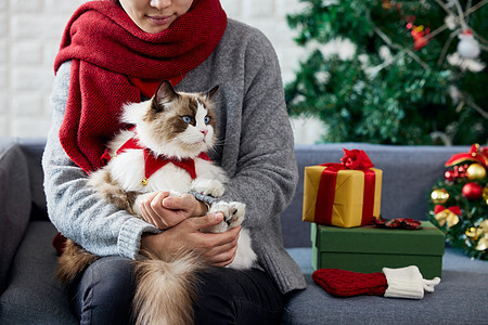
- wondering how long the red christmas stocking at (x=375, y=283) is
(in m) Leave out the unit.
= 0.24
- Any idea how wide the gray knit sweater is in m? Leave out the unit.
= 0.50
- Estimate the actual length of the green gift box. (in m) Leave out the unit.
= 0.27
